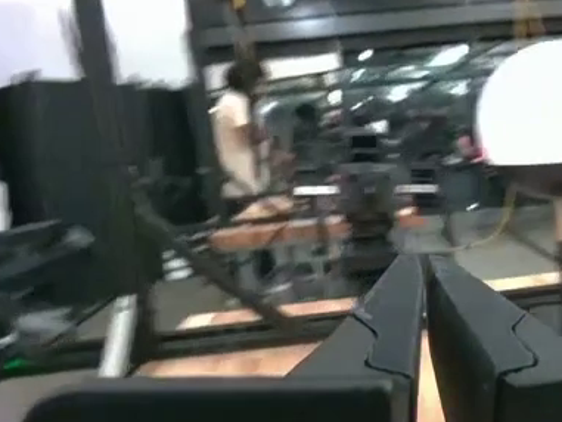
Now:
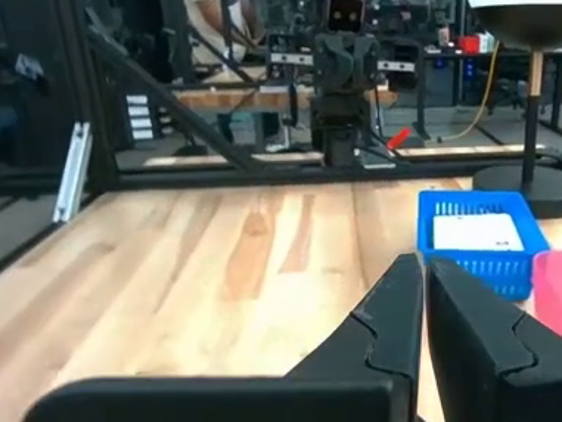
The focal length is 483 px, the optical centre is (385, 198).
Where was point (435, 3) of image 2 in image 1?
[450, 111]
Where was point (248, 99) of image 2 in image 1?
[279, 234]
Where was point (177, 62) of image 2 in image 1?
[211, 199]
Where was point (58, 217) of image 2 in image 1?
hidden
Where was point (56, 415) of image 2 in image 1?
on the gripper
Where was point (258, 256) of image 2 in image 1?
out of view
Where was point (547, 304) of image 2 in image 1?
out of view
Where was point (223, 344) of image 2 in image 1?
out of view
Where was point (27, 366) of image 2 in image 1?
out of view
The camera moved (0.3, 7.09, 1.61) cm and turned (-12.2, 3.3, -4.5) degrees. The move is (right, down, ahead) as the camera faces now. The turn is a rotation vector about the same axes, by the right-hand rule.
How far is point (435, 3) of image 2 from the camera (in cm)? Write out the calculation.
Match in image 1: (450, 111)
Lens distortion: small
With the camera's turn undone = (450, 111) rotated by (12.2, -3.3, 4.5) degrees = (436, 5)
Disparity in y = 5 - 3 = 2 px, too small to triangulate
Depth ≈ 449.2 cm
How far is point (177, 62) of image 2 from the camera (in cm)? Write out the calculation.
Match in image 1: (211, 199)
Lens distortion: small
With the camera's turn undone = (211, 199) rotated by (12.2, -3.3, 4.5) degrees = (178, 78)
Disparity in y = 78 - 62 = 16 px
Pixels from centre = 78 - 198 = -120 px
Depth = (focal length × move down - pixels from centre × move ahead) / disparity = (483 × 7.09 - (-120) × 1.61) / 16 = (3424.47 - (-193.2)) / 16 = 3617.67 / 16 = 226.1 cm
